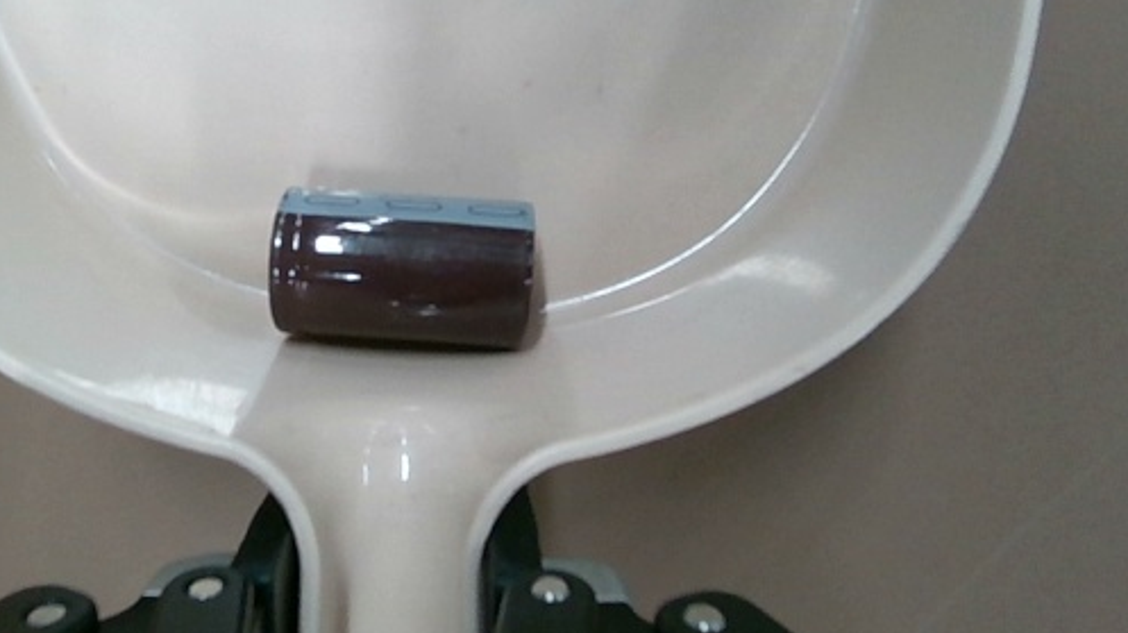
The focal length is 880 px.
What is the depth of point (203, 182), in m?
0.208
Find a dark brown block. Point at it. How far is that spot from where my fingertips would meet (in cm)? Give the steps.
Where the fingertips would meet: at (399, 555), depth ~ 16.4 cm
Dark brown block: at (405, 268), depth ~ 17.8 cm
Ahead = object depth - fingertip depth = 17.8 - 16.4 = 1.4 cm
Right of the fingertips ~ 0.0 cm
Down from the fingertips ~ -5.3 cm
Straight-line distance = sqrt(ahead**2 + right**2 + down**2) = sqrt(1.4**2 + 0.0**2 + (-5.3)**2) = 5.5 cm
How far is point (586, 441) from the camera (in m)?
0.143
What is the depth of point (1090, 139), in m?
0.222
